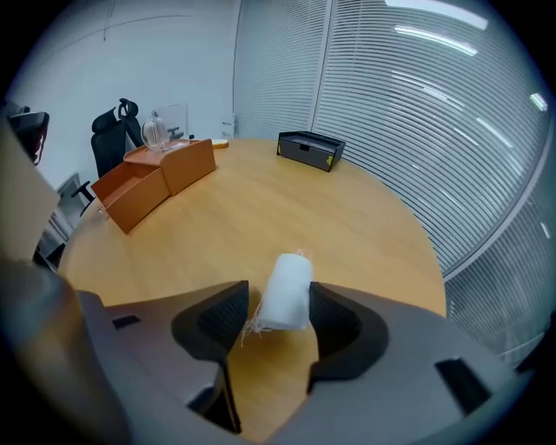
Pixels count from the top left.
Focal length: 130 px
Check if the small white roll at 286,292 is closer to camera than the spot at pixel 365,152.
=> Yes.
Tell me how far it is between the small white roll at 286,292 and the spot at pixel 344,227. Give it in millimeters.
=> 167 millimeters.
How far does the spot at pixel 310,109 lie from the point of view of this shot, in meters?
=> 0.625 meters.
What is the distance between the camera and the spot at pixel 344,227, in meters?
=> 0.217 meters.
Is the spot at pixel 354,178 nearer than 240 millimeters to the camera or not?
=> No.
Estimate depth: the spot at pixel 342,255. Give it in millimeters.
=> 173 millimeters.
